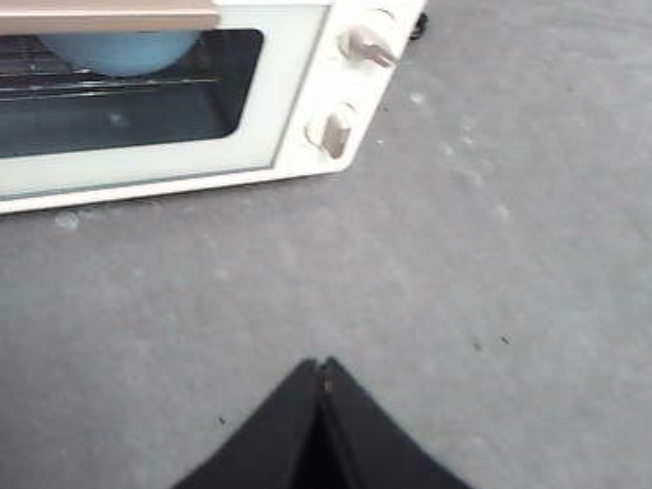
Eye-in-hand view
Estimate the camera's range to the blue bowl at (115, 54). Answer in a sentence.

The blue bowl at (115, 54) has a depth from the camera of 17.1 inches.

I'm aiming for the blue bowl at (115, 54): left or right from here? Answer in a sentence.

The blue bowl at (115, 54) lies to the gripper's left.

